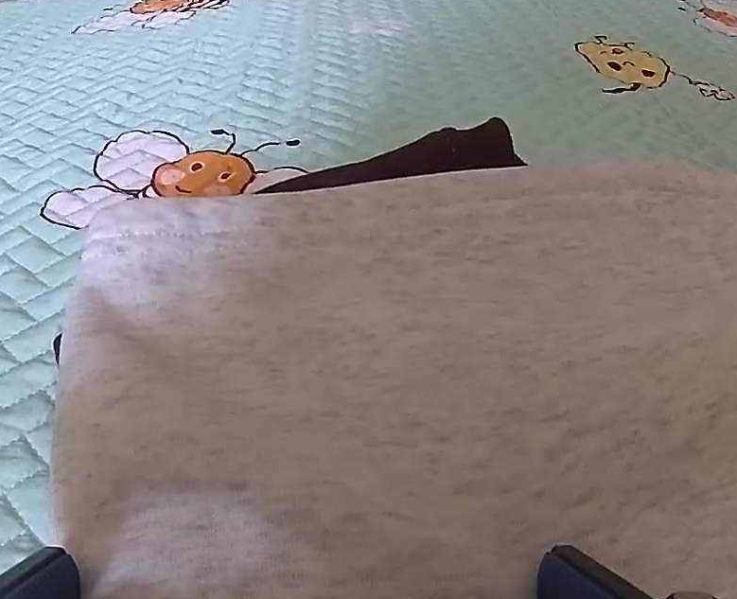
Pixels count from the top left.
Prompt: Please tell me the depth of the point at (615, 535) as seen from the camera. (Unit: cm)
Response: 14.2 cm.

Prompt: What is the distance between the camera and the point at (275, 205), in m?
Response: 0.220 m.

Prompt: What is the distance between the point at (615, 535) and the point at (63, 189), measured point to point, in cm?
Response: 28.1 cm.

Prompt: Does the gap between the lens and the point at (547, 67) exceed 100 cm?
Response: No.

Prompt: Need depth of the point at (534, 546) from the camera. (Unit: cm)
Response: 14.1 cm.

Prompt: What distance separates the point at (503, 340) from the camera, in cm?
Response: 18.2 cm.

